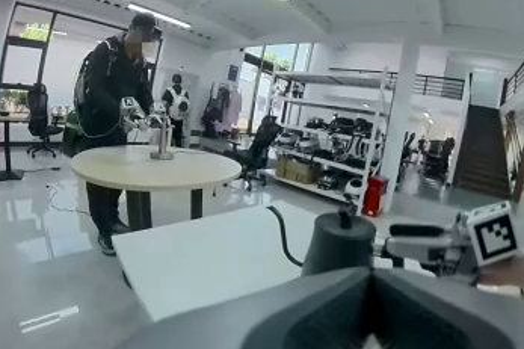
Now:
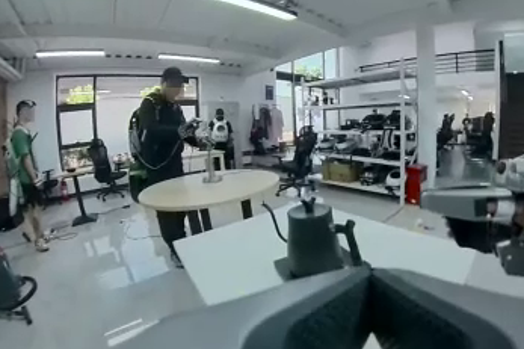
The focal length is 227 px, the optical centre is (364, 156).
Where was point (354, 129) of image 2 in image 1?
[320, 129]
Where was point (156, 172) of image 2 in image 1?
[96, 139]
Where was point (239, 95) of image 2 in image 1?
[201, 69]
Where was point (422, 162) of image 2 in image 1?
[384, 175]
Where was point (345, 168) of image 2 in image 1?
[303, 168]
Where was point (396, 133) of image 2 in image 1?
[365, 141]
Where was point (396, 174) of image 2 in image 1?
[357, 183]
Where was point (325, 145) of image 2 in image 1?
[285, 140]
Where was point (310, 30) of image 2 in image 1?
[295, 18]
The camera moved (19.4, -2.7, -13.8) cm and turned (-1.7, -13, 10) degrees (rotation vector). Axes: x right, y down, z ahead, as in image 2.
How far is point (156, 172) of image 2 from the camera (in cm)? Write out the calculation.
Same point in image 1: (96, 139)
Lens distortion: too large to triangulate
Depth by eye ≈ 143.7 cm
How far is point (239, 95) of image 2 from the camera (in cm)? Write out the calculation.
Same point in image 1: (201, 69)
Lens distortion: too large to triangulate
Depth by eye ≈ 506.1 cm
